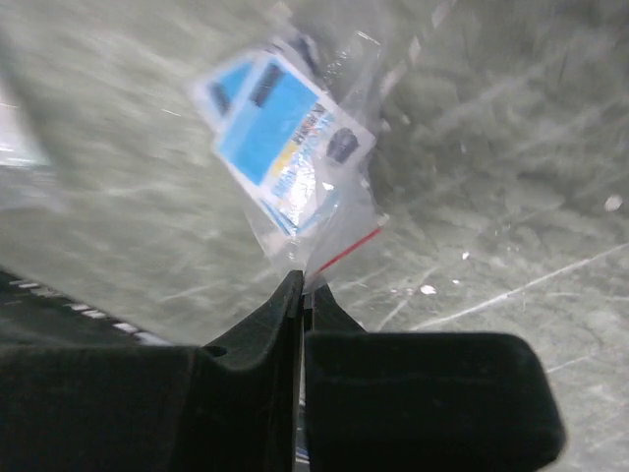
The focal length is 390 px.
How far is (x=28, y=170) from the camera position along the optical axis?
189 mm

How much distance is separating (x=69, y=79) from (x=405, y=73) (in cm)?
14.0

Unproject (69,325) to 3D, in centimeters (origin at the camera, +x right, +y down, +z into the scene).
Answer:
(-16.6, 6.1, 25.1)

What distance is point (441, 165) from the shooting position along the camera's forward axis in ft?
0.562

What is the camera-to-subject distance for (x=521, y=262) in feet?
0.648

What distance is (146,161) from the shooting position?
0.596 ft

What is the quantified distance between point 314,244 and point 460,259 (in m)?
0.076

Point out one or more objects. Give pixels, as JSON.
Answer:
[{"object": "clear zip bag", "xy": [296, 157]}]

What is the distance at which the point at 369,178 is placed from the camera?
17.7cm

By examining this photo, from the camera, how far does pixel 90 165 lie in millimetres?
185

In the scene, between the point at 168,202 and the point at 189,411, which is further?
the point at 168,202

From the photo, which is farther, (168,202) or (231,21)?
(168,202)

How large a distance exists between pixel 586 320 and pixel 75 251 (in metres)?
0.293

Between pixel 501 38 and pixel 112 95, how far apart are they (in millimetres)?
159

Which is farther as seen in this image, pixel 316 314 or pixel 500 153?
pixel 500 153

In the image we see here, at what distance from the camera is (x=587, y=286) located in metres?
0.203

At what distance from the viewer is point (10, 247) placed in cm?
22.0

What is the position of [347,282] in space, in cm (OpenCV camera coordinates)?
(1.4, 2.7, 21.5)
